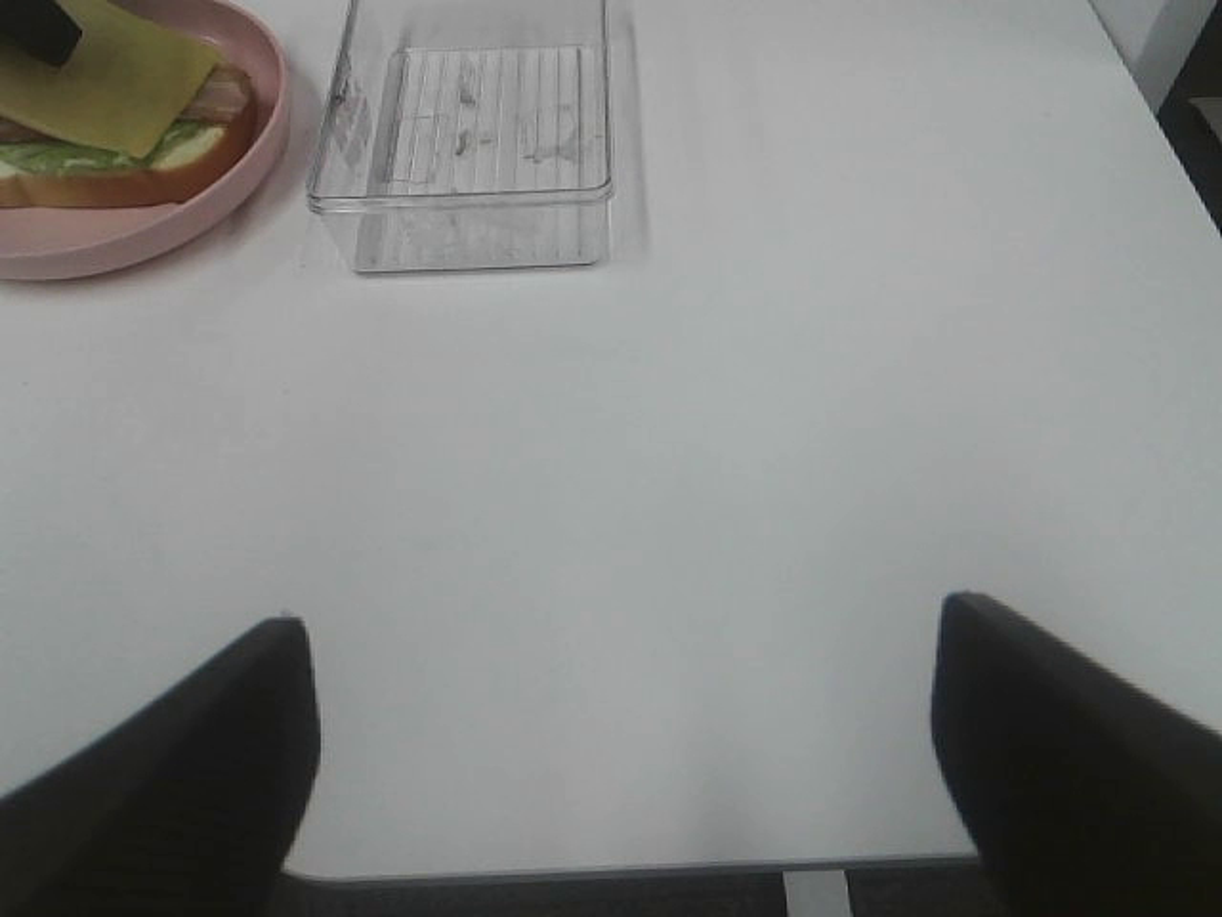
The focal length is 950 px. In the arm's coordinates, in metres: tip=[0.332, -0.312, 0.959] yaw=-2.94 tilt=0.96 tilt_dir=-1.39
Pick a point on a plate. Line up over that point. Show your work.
Plate: pixel (115, 241)
Where the gripper would land: (573, 914)
Gap right in the image: about -0.205 m
Gap up in the image: about 0.265 m
Image right, in the arm's axes = (cos(yaw), sin(yaw)) = (cos(-2.94), sin(-2.94)) = (-0.980, -0.200)
Image up, in the arm's axes = (-sin(yaw), cos(yaw)) = (0.200, -0.980)
Move = gap right * image right + gap up * image up = -0.205 * (-0.980, -0.200) + 0.265 * (0.200, -0.980) = (0.254, -0.219) m
Goal = tip + move = (0.332, -0.312) + (0.254, -0.219) = (0.586, -0.531) m
Distance to move = sqrt(0.254^2 + (-0.219)^2) = 0.335 m
Lined up before moving (within 0.02 m)? 0.335 >= 0.02, so no
